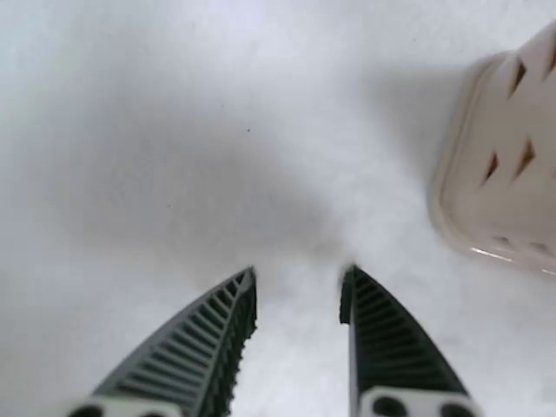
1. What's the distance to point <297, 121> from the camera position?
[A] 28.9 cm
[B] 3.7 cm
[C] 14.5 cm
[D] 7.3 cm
C
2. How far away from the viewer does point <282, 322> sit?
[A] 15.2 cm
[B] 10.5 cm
A
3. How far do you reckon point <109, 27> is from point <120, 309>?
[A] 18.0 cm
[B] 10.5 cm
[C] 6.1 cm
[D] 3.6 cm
B
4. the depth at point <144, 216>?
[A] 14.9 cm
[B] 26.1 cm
A
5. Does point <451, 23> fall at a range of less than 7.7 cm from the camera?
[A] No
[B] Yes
A
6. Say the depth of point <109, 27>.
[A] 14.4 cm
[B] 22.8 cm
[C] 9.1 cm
A
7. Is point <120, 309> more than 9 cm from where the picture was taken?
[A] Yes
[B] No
A
